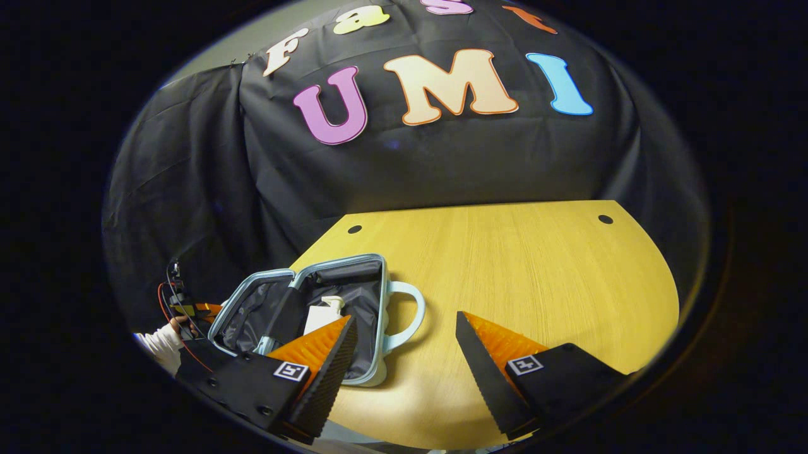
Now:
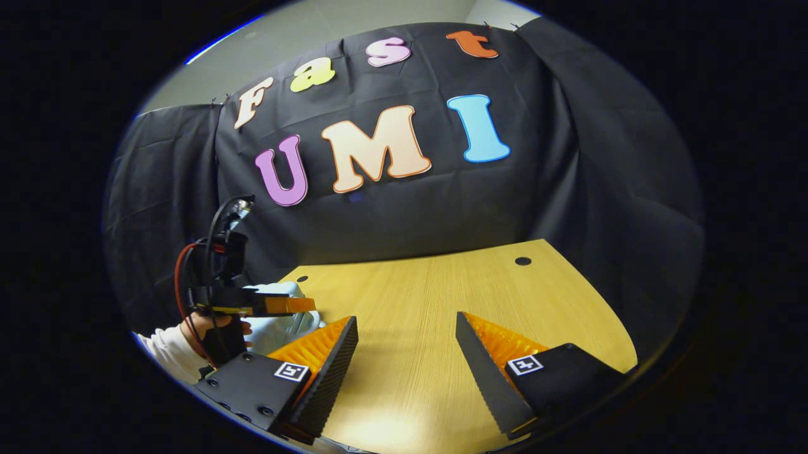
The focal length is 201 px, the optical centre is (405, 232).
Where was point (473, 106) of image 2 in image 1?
[552, 64]
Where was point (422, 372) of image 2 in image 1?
[543, 338]
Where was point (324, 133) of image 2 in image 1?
[387, 66]
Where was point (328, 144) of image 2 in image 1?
[393, 76]
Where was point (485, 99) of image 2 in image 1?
[561, 62]
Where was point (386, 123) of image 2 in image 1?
[463, 61]
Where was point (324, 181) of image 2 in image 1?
[389, 114]
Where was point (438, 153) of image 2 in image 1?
[524, 98]
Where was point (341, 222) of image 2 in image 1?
[408, 161]
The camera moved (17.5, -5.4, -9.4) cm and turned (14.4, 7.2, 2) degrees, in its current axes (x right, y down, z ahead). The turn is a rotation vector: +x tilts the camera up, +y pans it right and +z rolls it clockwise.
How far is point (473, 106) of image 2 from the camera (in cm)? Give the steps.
Match in image 1: (552, 64)
Lens distortion: too large to triangulate
Depth by eye ≈ 55.7 cm
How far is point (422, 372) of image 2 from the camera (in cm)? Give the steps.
Match in image 1: (543, 338)
Lens distortion: too large to triangulate
Depth by eye ≈ 29.2 cm
